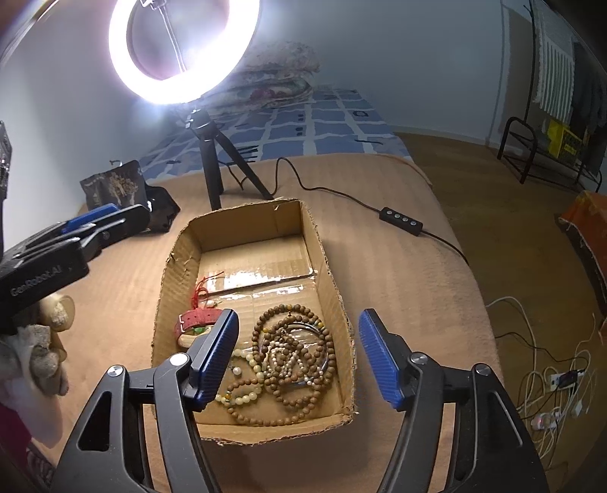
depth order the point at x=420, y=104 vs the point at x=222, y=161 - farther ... The point at x=420, y=104.
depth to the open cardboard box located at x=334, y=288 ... 20 cm.
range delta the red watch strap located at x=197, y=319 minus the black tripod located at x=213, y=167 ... -12 cm.
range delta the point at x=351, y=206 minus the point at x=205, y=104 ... -50 cm.
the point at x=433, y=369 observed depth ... 7 cm.
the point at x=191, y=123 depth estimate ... 28 cm.
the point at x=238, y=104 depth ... 89 cm.
